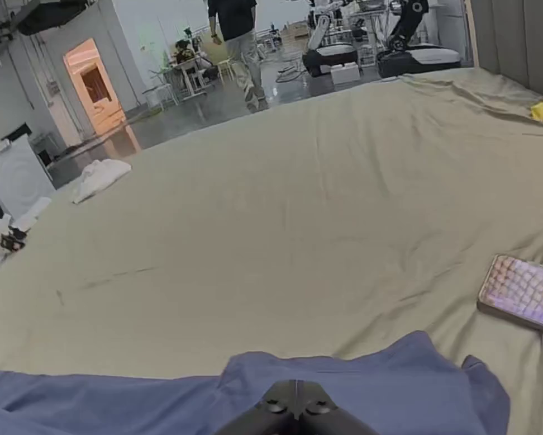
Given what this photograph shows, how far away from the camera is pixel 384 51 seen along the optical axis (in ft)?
7.851

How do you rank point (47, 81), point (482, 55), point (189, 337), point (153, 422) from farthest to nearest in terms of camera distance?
point (47, 81), point (482, 55), point (189, 337), point (153, 422)

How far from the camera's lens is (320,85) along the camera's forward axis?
353.7 cm

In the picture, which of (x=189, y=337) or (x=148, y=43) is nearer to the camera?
(x=189, y=337)

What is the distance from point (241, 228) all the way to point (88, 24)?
8.165 metres

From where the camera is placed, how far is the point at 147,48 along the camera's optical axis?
651.5 cm

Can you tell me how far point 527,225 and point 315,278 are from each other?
26.9 cm

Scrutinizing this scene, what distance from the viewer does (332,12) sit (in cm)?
339.4

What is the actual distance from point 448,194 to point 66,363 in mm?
580

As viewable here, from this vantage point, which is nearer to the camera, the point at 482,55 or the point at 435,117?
the point at 435,117

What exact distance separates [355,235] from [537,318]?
0.764 feet

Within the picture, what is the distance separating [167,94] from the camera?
612.6 cm

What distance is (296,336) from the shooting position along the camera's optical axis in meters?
0.291

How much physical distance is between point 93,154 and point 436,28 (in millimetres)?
5871

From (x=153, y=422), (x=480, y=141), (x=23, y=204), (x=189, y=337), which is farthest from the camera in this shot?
(x=23, y=204)

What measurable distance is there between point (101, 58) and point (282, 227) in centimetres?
796.8

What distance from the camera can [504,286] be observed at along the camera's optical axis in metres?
0.245

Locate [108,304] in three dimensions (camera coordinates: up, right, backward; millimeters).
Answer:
(-126, -251, -432)

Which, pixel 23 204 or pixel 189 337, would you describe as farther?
pixel 23 204

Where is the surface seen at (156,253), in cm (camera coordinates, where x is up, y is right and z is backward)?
(-5.7, -19.2, -50.5)

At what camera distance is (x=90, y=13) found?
5.656 metres

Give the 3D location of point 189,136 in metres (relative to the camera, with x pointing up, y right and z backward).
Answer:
(0.294, -0.298, -1.113)

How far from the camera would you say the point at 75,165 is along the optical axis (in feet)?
16.837
